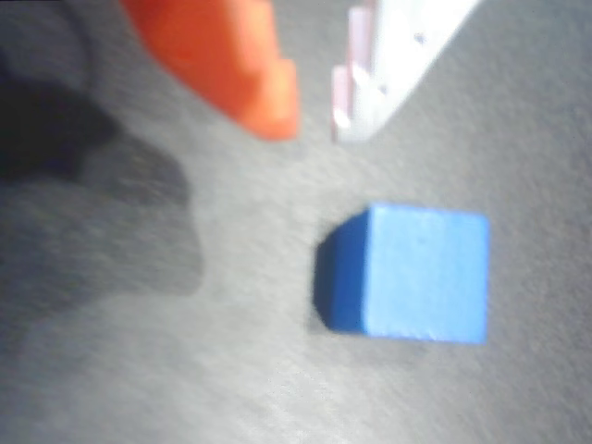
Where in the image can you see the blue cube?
[412, 273]

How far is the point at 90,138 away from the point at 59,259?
27 mm

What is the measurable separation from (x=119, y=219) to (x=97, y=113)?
24mm

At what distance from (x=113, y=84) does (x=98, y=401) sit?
2.66 inches

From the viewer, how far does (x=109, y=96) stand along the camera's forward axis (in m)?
0.130

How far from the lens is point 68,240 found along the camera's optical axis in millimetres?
123

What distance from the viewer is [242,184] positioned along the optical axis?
0.136 m

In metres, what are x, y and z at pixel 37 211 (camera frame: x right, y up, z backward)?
(-0.058, 0.002, -0.122)

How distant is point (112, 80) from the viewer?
0.130 meters

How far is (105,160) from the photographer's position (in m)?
0.128

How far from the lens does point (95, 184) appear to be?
12.6 cm

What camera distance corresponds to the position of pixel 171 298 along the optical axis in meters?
0.128

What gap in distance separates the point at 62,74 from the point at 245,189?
0.154 feet

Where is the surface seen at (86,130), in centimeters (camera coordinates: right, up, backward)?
(-5.0, 1.9, -12.8)

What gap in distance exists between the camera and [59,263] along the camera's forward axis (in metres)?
0.122
